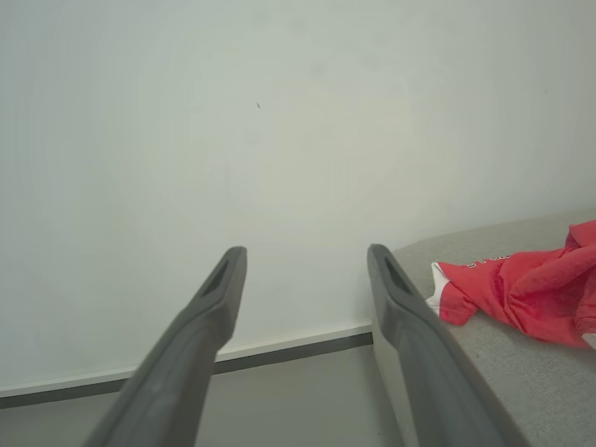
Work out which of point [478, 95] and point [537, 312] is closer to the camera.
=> Point [537, 312]
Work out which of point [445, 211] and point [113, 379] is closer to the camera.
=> Point [445, 211]
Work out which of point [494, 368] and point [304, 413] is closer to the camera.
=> Point [494, 368]
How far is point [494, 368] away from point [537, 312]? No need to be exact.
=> 7 centimeters
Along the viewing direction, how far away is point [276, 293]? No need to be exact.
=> 68 centimeters
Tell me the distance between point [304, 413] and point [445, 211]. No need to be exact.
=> 52 centimeters
